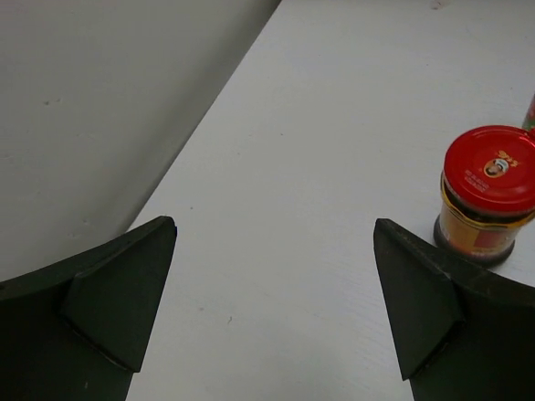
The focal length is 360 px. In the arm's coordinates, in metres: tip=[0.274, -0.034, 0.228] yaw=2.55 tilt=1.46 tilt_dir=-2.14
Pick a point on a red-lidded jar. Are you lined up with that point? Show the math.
Red-lidded jar: at (499, 177)
Spot straight below the gripper: (338, 329)
Gap right in the picture ≈ 0.122 m
Gap up in the picture ≈ 0.058 m
Picture right, in the arm's axes = (cos(yaw), sin(yaw)) = (cos(2.55), sin(2.55)) = (-0.830, 0.558)
Picture up, in the arm's axes = (-sin(yaw), cos(yaw)) = (-0.558, -0.830)
Move = gap right × picture right + gap up × picture up = 0.122 × (-0.830, 0.558) + 0.058 × (-0.558, -0.830) = (-0.134, 0.020) m
Target = tip + move = (0.274, -0.034) + (-0.134, 0.020) = (0.140, -0.014) m
Distance to move = √((-0.134)² + 0.020²) = 0.135 m
Lined up (within 0.02 m)? 0.135 ≥ 0.02, so no
